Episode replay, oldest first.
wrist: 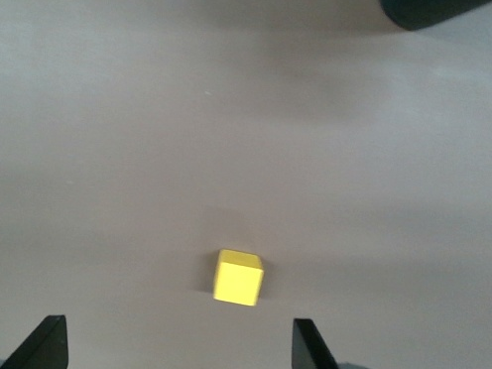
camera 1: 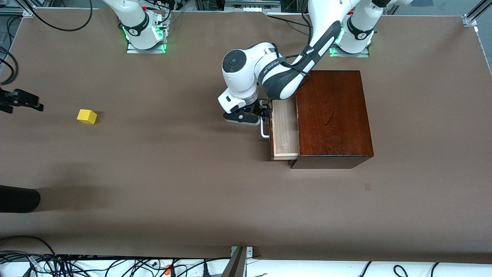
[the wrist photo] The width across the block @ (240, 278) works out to 57 mm.
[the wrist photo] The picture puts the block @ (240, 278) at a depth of 465 mm.
